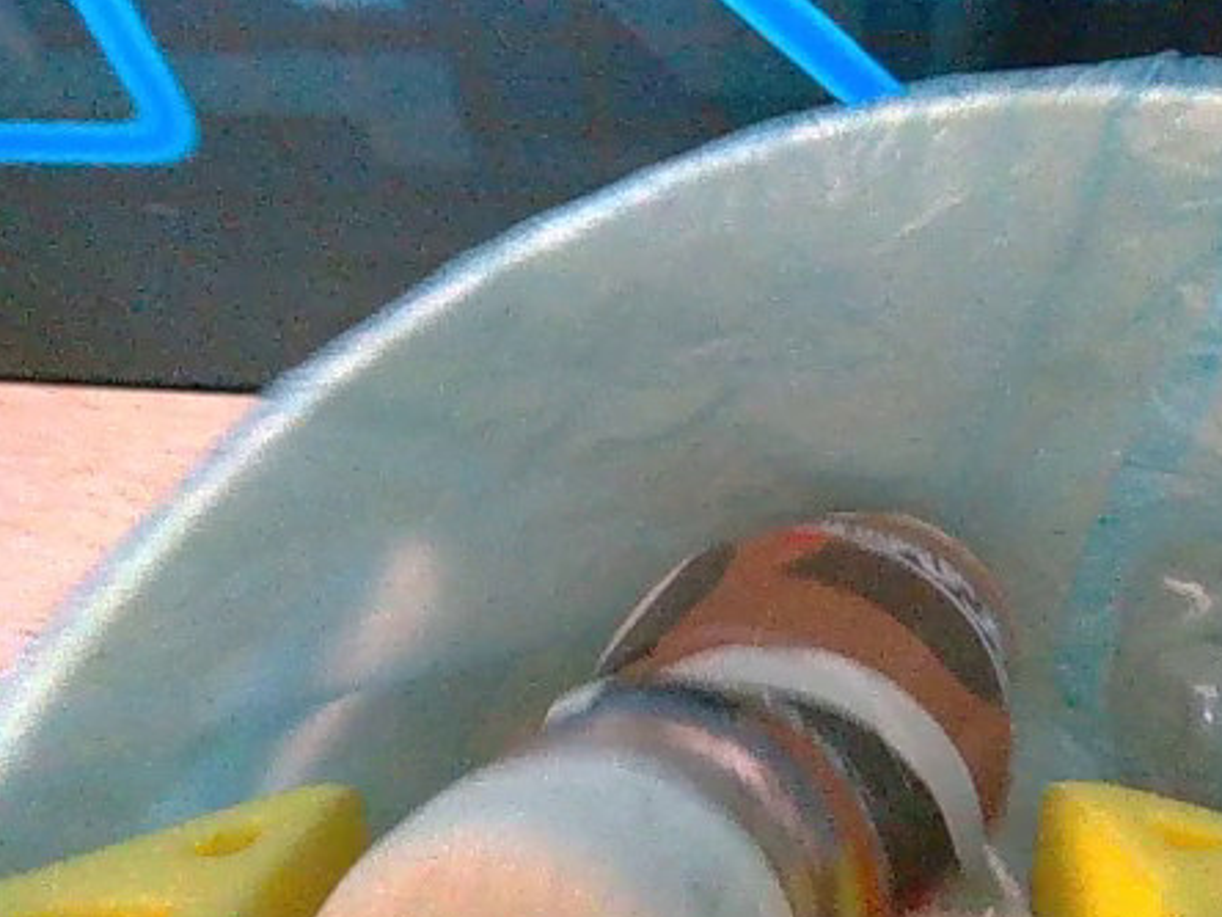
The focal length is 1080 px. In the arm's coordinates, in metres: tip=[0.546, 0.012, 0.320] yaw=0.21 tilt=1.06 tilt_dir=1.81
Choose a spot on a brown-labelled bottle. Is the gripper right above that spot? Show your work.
Brown-labelled bottle: pixel (816, 648)
Going straight down, the gripper lands at: (699, 838)
Gap right in the picture ≈ 0.012 m
Gap up in the picture ≈ 0.023 m
Picture right, in the arm's axes = (cos(yaw), sin(yaw)) = (cos(0.21), sin(0.21)) = (0.978, 0.208)
Picture up, in the arm's axes = (-sin(yaw), cos(yaw)) = (-0.208, 0.978)
Move = gap right × picture right + gap up × picture up = 0.012 × (0.978, 0.208) + 0.023 × (-0.208, 0.978) = (0.007, 0.025) m
New position = tip + move = (0.546, 0.012) + (0.007, 0.025) = (0.553, 0.037) m
Distance to move = √(0.007² + 0.025²) = 0.026 m
Lined up (within 0.02 m)? 0.026 ≥ 0.02, so no
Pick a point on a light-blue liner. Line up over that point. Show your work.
Light-blue liner: pixel (628, 400)
Going straight down, the gripper lands at: (699, 838)
Gap right in the picture ≈ -0.011 m
Gap up in the picture ≈ 0.071 m
Picture right, in the arm's axes = (cos(yaw), sin(yaw)) = (cos(0.21), sin(0.21)) = (0.978, 0.208)
Picture up, in the arm's axes = (-sin(yaw), cos(yaw)) = (-0.208, 0.978)
Move = gap right × picture right + gap up × picture up = -0.011 × (0.978, 0.208) + 0.071 × (-0.208, 0.978) = (-0.026, 0.067) m
New position = tip + move = (0.546, 0.012) + (-0.026, 0.067) = (0.520, 0.079) m
Distance to move = √((-0.026)² + 0.067²) = 0.072 m
Lined up already (within 0.02 m)? 0.072 ≥ 0.02, so no
